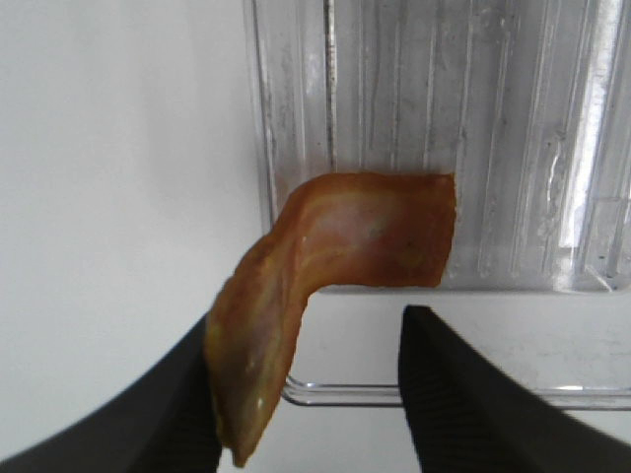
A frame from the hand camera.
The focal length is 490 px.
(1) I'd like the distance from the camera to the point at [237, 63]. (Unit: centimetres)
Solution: Roughly 15.5 centimetres.
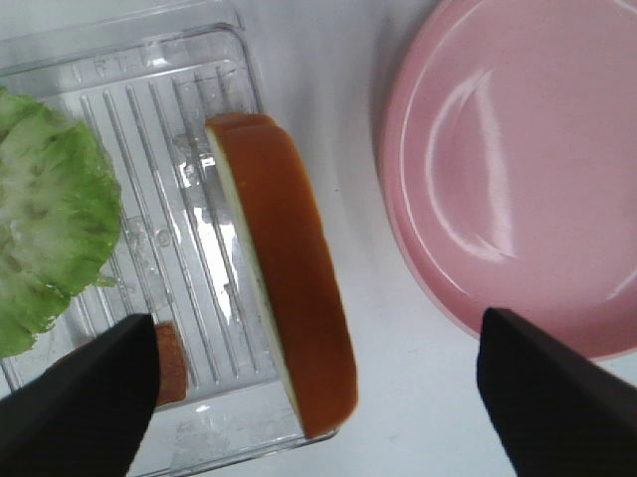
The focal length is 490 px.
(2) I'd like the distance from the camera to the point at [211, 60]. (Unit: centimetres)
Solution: Roughly 24.1 centimetres.
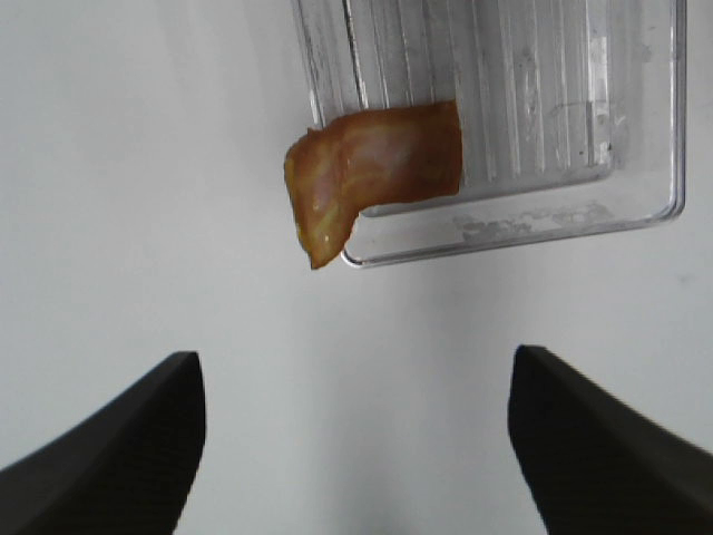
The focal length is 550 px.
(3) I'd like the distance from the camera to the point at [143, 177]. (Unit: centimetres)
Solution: Roughly 26.1 centimetres.
